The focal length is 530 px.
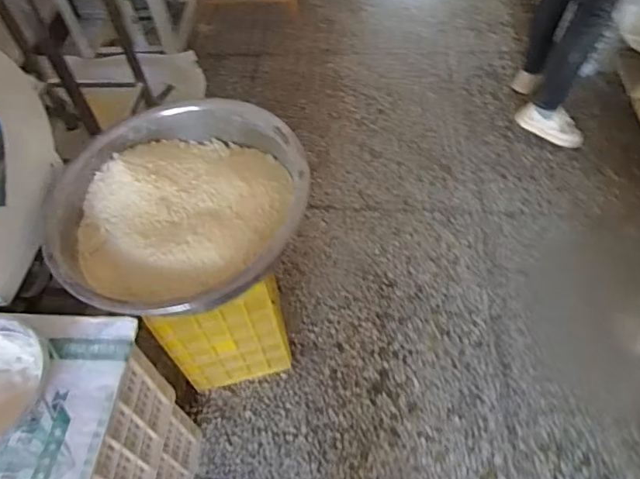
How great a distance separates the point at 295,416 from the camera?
55.74 inches

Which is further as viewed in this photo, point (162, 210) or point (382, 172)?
point (382, 172)

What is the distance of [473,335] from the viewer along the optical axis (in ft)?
5.090

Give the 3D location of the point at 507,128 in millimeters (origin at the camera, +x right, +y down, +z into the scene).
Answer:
(728, -434, 2041)

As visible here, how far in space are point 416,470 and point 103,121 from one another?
58.07 inches

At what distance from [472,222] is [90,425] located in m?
1.330

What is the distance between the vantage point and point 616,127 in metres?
1.992

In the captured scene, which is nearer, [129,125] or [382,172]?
[129,125]

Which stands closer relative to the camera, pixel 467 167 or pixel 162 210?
pixel 162 210

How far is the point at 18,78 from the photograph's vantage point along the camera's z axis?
98.1 centimetres

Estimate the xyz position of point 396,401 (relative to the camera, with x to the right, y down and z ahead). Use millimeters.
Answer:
(202, 429, 1442)

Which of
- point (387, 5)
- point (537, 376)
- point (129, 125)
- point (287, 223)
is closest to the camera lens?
point (287, 223)

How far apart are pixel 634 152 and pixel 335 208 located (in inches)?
44.18

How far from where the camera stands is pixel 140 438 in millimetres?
1032

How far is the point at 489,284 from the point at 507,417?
40.5cm

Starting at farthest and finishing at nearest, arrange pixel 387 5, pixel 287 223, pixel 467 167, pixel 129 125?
1. pixel 387 5
2. pixel 467 167
3. pixel 129 125
4. pixel 287 223

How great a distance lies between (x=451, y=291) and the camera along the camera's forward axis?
5.375 ft

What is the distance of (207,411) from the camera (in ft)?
4.658

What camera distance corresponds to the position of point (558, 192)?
186.1cm

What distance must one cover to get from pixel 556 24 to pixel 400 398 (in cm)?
148.8

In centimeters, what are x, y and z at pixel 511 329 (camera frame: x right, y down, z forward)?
(55.9, 25.9, 156.9)

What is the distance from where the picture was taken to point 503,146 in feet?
6.532

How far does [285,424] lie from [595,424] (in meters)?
0.793
